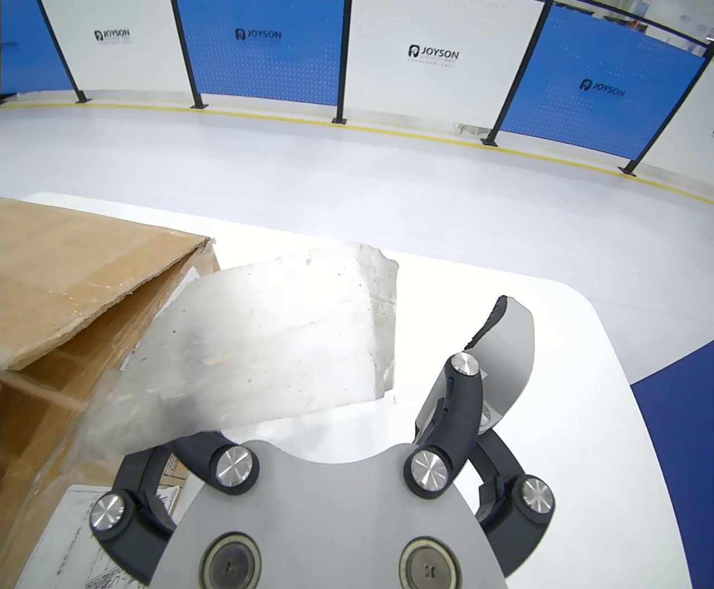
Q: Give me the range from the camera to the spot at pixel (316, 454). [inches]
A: 9.6
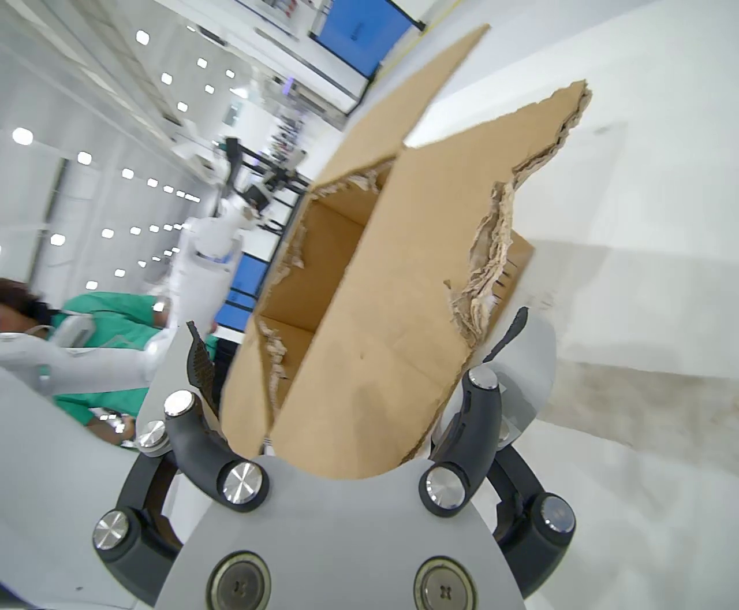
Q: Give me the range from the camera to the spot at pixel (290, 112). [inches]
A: 182.9
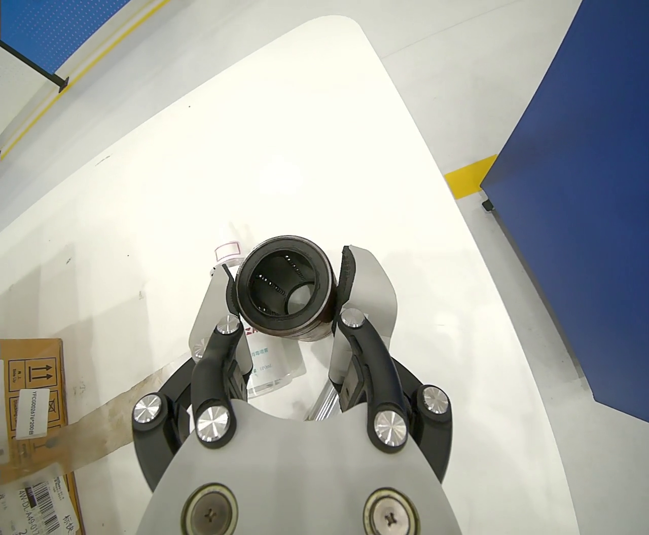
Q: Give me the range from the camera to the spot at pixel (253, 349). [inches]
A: 6.2
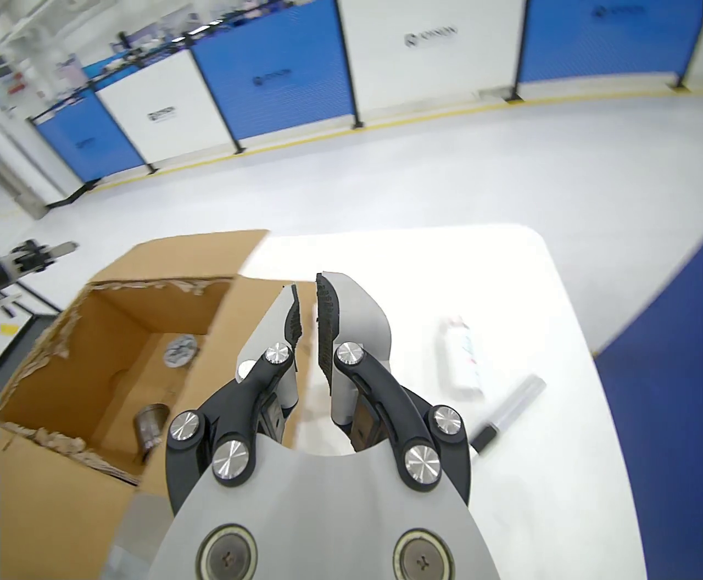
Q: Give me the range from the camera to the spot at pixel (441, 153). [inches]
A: 79.5
